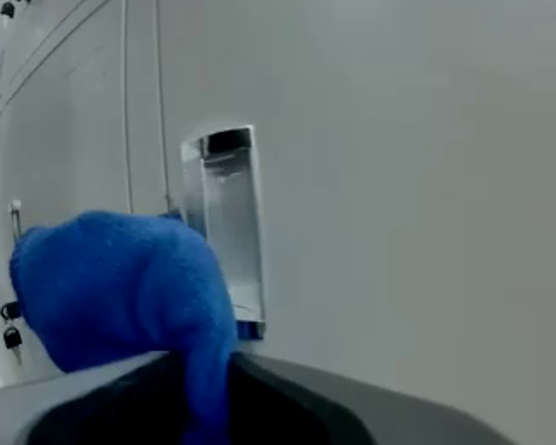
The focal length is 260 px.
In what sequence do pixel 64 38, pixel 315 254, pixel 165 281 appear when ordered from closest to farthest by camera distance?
pixel 165 281 → pixel 315 254 → pixel 64 38

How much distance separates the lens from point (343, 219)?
0.11m

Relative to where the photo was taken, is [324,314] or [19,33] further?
[19,33]

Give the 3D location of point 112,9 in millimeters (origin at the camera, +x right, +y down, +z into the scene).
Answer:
(-121, -177, 144)

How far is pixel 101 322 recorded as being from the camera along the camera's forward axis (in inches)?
3.37

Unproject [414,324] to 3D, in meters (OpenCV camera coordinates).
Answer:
(0.060, 0.042, 0.107)

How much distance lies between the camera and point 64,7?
0.543ft

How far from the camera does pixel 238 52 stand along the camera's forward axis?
0.12 metres

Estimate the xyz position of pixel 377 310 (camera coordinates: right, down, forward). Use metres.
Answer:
(0.044, 0.037, 0.111)

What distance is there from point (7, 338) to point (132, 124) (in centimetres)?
30.6

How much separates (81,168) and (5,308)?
0.715 ft

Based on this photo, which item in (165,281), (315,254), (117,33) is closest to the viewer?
(165,281)

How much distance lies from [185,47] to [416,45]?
0.12m

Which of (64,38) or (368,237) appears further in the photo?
(64,38)

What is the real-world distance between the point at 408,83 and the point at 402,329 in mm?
102

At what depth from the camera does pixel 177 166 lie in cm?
13.5

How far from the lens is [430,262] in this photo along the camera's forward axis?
10.4 centimetres

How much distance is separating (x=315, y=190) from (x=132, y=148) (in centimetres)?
11.7

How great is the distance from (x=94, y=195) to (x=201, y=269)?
123 mm

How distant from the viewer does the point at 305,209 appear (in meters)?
0.12

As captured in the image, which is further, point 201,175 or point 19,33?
point 19,33

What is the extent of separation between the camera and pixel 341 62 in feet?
0.35

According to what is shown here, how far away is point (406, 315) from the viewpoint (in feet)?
0.35
